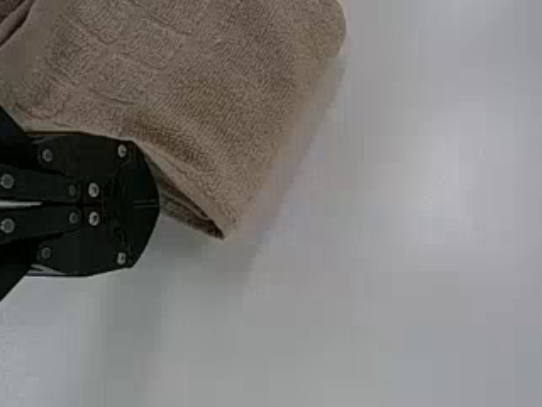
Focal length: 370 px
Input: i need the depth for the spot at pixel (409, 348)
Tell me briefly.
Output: Roughly 22.0cm.
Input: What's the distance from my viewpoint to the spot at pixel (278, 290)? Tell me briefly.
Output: It's about 21.2cm away.
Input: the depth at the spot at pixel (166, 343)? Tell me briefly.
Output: Its depth is about 19.0cm.
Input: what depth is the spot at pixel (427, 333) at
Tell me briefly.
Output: Close to 22.6cm.
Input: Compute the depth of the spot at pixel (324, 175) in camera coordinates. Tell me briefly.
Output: Depth: 24.0cm.
